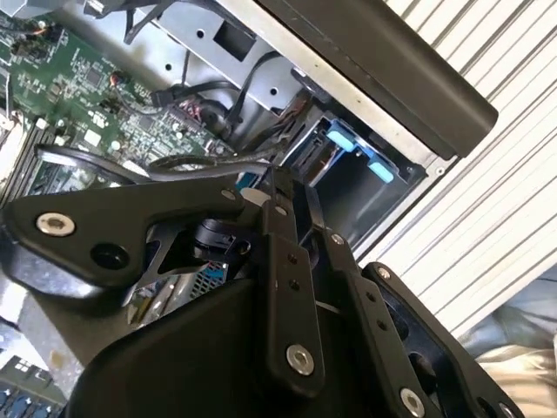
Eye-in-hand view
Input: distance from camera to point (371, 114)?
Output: 0.178 m
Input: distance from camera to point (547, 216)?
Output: 0.384 m
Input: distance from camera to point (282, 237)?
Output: 0.105 m
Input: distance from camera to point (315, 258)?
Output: 0.119 m
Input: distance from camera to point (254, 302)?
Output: 0.081 m
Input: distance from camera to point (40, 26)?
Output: 0.293 m
